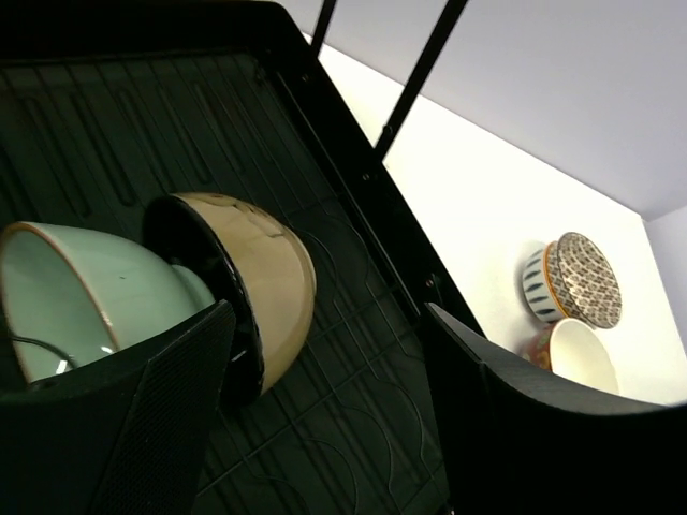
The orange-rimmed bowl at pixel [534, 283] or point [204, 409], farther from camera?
the orange-rimmed bowl at pixel [534, 283]
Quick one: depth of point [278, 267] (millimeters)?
193 millimeters
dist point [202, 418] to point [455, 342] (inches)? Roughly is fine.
3 inches
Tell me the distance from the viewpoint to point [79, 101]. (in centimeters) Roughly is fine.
29 centimeters
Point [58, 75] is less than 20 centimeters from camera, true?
nope
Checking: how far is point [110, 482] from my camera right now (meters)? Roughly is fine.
0.07 meters
